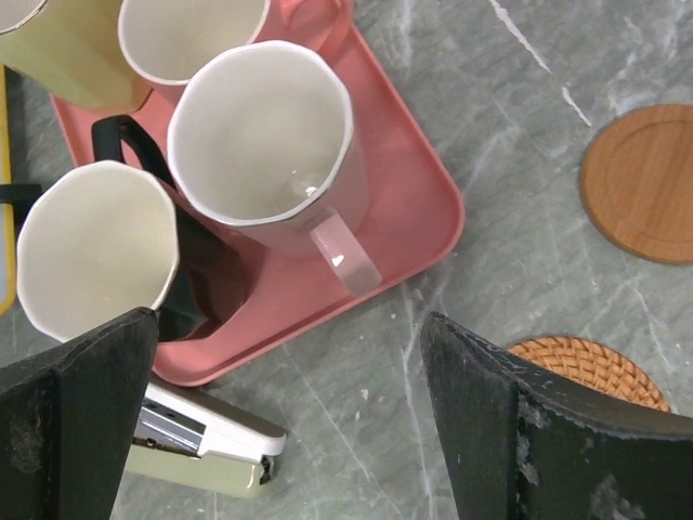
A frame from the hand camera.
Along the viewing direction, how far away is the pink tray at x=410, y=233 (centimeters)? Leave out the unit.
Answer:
28.9
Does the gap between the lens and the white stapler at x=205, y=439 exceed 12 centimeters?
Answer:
yes
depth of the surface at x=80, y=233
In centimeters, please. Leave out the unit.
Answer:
21.2
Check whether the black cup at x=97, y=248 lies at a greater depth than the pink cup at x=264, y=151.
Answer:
no
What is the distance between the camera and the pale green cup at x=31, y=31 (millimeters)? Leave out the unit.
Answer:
232
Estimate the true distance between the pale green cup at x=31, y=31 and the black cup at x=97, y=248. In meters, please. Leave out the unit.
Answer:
0.125
